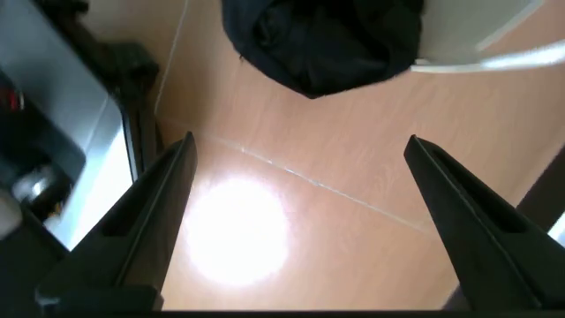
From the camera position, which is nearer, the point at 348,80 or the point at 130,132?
the point at 348,80

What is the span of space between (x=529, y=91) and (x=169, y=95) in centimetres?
72.1

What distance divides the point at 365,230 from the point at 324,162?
0.186 metres

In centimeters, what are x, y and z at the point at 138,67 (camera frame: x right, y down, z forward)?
(-27.2, -17.3, 54.2)

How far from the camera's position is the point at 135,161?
40.7cm

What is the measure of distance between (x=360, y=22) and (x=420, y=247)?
1.824 ft

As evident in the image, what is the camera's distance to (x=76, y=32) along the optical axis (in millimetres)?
404

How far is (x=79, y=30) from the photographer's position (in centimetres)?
41.0

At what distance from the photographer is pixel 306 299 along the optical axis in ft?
2.362

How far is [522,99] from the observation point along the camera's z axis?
0.540 metres

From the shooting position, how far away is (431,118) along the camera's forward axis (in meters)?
0.571

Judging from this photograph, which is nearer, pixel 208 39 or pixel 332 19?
pixel 332 19

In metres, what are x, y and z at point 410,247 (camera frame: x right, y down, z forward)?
(0.294, 0.203, 0.651)

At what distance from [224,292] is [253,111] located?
0.475m

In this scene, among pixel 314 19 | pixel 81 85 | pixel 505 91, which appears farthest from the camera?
pixel 505 91

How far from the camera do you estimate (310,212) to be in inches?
25.91

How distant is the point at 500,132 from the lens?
0.561 meters

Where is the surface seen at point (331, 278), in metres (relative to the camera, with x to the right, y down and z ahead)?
(0.122, 0.292, 0.697)

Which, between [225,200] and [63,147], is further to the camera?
[225,200]

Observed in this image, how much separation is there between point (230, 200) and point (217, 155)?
0.365ft

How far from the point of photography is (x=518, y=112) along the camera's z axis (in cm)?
54.7

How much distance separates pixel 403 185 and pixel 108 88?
56.8cm

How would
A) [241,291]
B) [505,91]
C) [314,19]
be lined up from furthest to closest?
[241,291] → [505,91] → [314,19]
